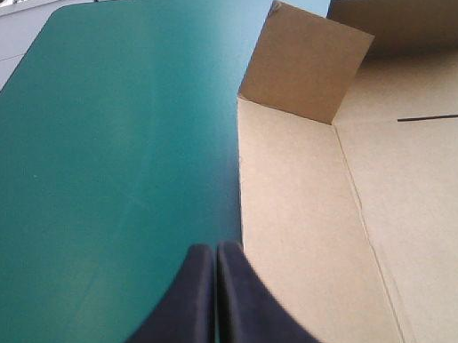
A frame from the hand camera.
Along the gripper's forward direction, how far do the fingertips have left to the box at <367, 102>?
a: 31 centimeters b: 16 centimeters

a

Left/right offset of the box at <367, 102> with respect to the end effector?
a: left: 15 centimeters b: right: 15 centimeters

b

